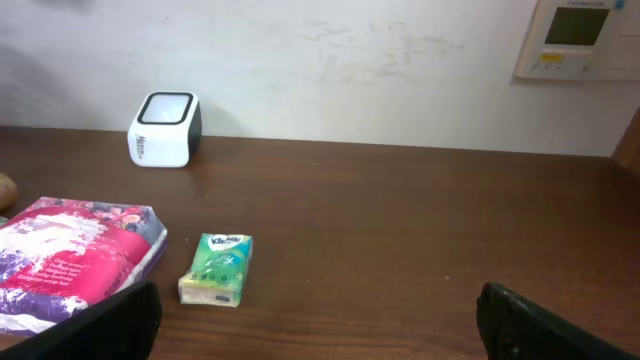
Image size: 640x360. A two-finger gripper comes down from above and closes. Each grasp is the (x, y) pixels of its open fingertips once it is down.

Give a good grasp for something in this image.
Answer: [[174, 278], [268, 280]]

